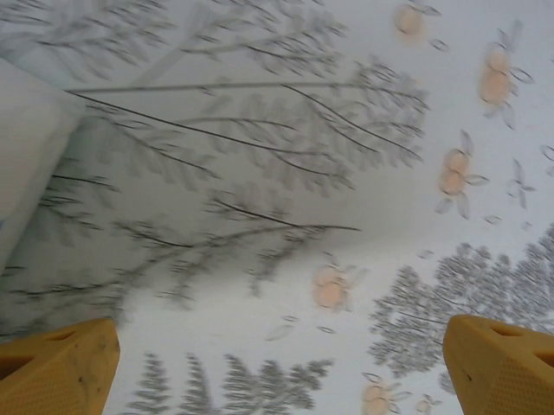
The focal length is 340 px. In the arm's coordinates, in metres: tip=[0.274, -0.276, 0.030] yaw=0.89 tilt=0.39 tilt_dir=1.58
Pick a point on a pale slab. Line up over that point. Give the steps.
Pale slab: at (26, 147)
Spot straight below the gripper: (260, 299)
Error right in the image ≈ -0.058 m
Error up in the image ≈ 0.053 m
Image right, in the arm's axes = (cos(yaw), sin(yaw)) = (cos(0.89), sin(0.89)) = (0.629, 0.777)
Image up, in the arm's axes = (-sin(yaw), cos(yaw)) = (-0.777, 0.629)
Move = error right × image right + error up × image up = -0.058 × (0.629, 0.777) + 0.053 × (-0.777, 0.629) = (-0.078, -0.012) m
Target = tip + move = (0.274, -0.276) + (-0.078, -0.012) = (0.196, -0.288) m
Length of the move = √((-0.078)² + (-0.012)²) = 0.079 m
Lined up before moving (within 0.02 m)? 0.079 ≥ 0.02, so no
